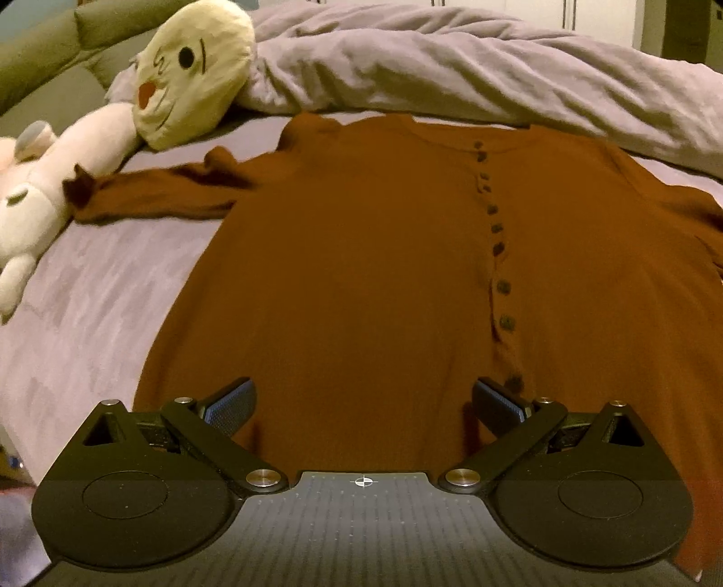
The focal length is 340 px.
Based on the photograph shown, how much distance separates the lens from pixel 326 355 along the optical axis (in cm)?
19.6

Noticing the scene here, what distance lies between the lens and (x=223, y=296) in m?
0.229

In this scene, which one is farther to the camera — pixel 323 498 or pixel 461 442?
pixel 461 442

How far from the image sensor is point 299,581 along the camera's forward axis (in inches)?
1.39

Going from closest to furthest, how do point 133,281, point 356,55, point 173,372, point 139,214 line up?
point 173,372 < point 133,281 < point 139,214 < point 356,55

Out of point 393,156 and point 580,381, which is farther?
point 393,156

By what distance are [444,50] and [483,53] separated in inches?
2.28

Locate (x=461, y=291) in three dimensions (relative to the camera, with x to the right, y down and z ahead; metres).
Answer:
(0.064, -0.004, 0.209)

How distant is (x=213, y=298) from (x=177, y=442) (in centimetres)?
16.5

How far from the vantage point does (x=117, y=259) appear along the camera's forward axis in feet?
0.979

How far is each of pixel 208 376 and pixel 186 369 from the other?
18 millimetres

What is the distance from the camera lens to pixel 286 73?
455 millimetres

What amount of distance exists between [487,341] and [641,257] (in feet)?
0.573

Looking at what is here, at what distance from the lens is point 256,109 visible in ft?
1.616

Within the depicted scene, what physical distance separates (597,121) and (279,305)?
469mm

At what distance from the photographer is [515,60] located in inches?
14.01

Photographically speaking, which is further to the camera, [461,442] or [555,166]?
[555,166]

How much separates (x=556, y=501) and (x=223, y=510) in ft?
0.202

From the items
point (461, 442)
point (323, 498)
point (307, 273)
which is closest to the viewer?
point (323, 498)

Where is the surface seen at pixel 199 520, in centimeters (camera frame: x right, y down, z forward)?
(-2.8, 3.9, 4.4)

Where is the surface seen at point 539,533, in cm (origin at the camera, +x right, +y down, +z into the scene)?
(3.0, 4.0, 4.0)

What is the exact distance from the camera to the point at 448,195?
288mm

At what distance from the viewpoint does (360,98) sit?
449 millimetres
